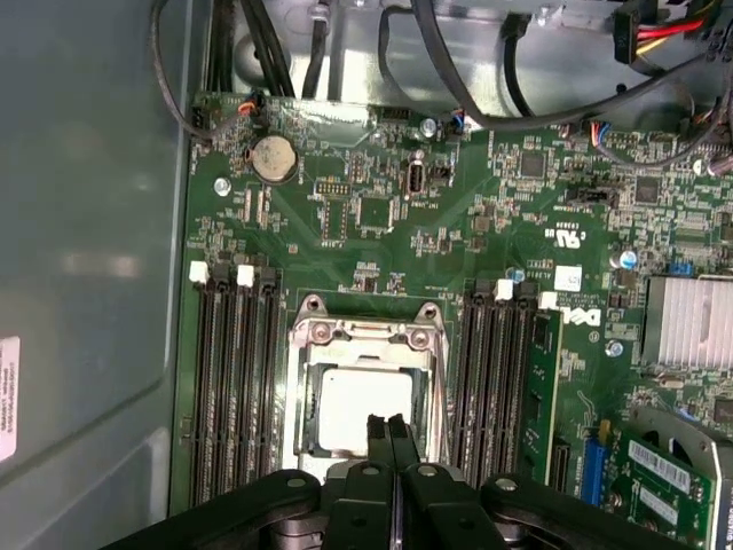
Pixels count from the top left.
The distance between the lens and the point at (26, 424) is 11.8 cm.
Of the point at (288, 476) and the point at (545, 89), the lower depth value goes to the point at (288, 476).
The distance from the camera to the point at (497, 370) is 22.1 cm.
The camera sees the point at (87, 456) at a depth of 14.9 cm.
